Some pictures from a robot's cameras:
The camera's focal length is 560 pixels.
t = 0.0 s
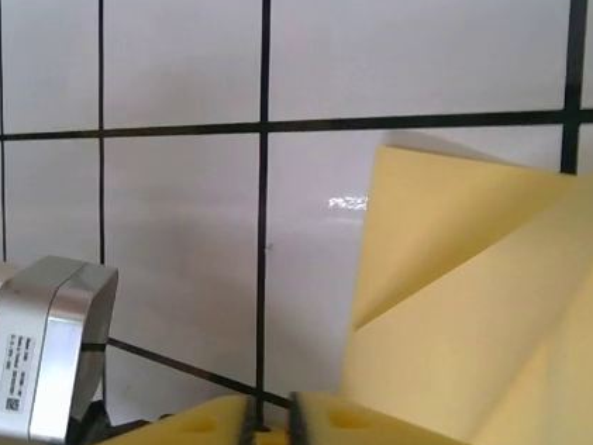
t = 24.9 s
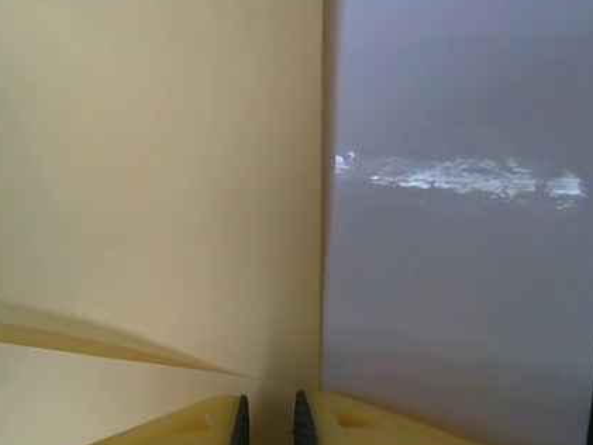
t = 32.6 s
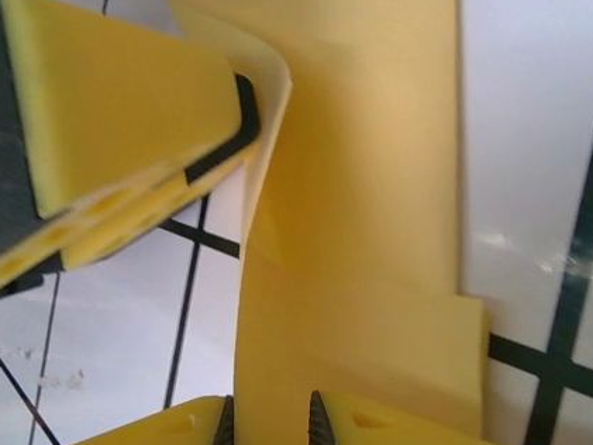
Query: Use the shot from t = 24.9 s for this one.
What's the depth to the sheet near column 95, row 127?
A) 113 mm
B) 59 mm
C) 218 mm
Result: A) 113 mm
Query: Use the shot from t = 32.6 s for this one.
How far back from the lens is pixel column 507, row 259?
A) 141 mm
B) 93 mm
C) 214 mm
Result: B) 93 mm
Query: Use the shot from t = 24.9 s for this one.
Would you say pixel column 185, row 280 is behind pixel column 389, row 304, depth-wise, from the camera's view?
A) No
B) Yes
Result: B) Yes
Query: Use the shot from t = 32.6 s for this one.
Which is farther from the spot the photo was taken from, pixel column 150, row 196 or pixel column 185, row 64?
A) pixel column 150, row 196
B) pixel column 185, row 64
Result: A) pixel column 150, row 196
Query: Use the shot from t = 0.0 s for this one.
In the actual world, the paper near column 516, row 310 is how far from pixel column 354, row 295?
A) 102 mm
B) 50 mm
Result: B) 50 mm
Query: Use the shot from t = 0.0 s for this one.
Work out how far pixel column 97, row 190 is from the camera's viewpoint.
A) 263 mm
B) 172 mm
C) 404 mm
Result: A) 263 mm
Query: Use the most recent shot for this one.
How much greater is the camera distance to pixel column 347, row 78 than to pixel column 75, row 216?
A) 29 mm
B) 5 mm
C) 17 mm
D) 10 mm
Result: A) 29 mm
